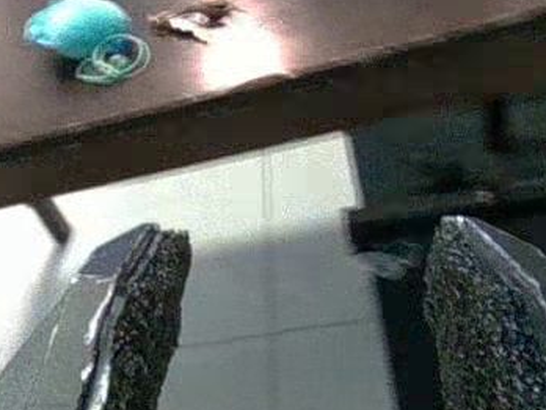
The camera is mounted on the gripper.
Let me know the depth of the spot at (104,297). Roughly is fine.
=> around 8 centimetres
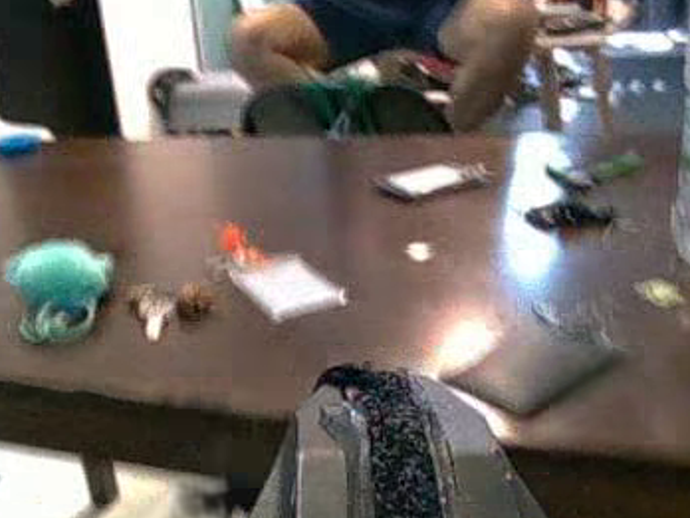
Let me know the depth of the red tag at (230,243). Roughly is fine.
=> around 68 centimetres
